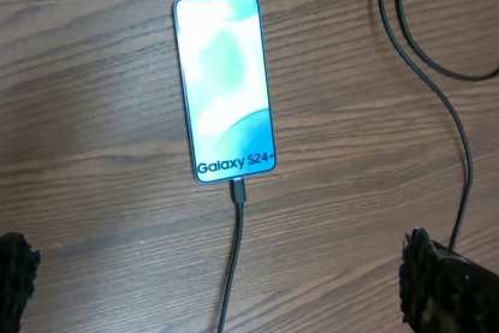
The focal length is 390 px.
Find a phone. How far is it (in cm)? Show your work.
Position in the image: (219, 31)
Endpoints: (184, 91), (267, 82)
Size in the image = sqrt((267 - 184)^2 + (91 - 82)^2) = 83 px
Real size: about 7.3 cm
Depth = focal length * real size / size in the image = 390 * 7.3 / 83 = 34.3 cm
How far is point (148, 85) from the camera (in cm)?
32.7
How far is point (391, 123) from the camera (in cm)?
39.7
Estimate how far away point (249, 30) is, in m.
0.339
